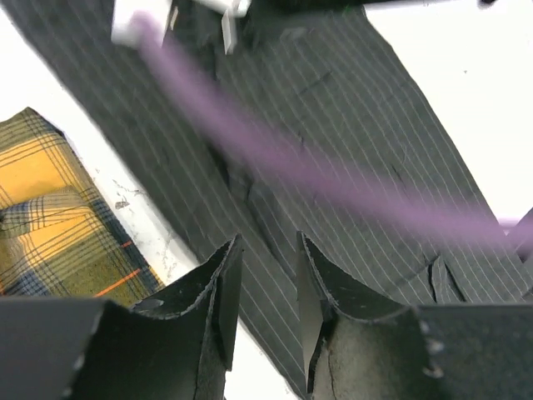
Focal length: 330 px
To center the gripper on the dark cloth @ (x=328, y=82), go left or right?
right
How far to go forward till I'm level with the dark cloth @ (x=328, y=82), in inches?
approx. 8.2 inches
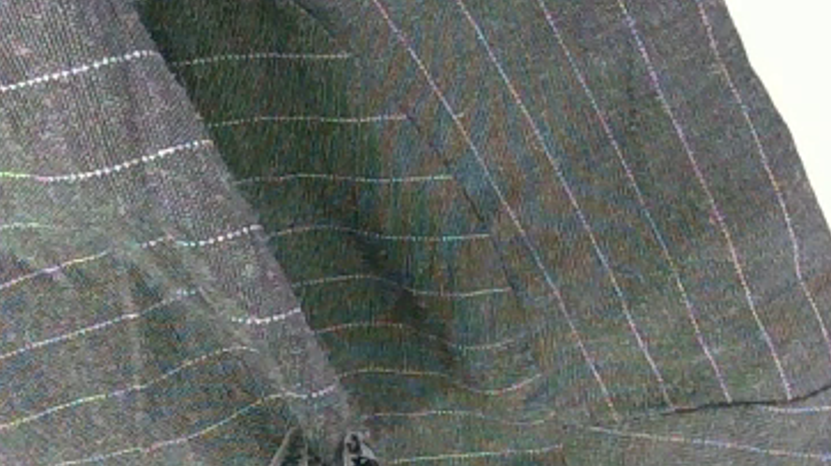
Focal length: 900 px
To center the gripper on the dark cloth @ (x=90, y=134), go left or right?
left
How far to go forward till I'm level with the dark cloth @ (x=90, y=134), in inches?
approx. 1.4 inches
